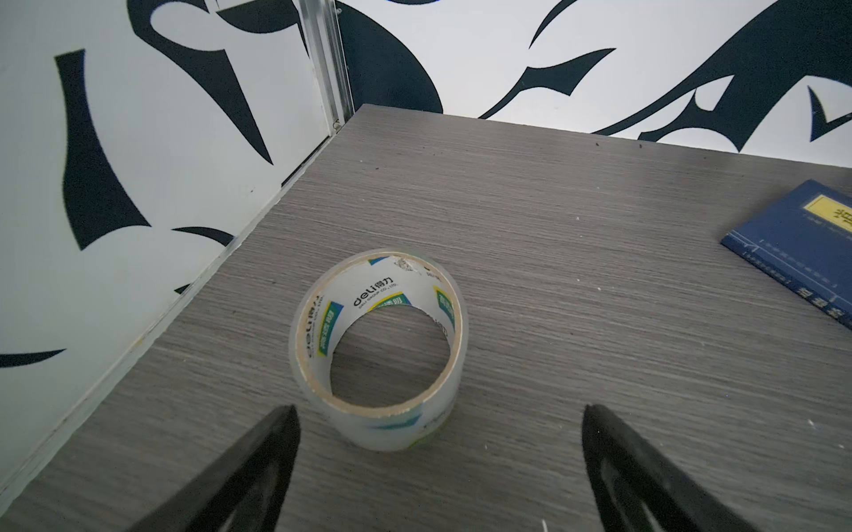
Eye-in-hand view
the tape roll seen at column 383, row 278 left-right offset - left 31 mm
axial distance tip to the tape roll seen at column 383, row 278 - 100 mm
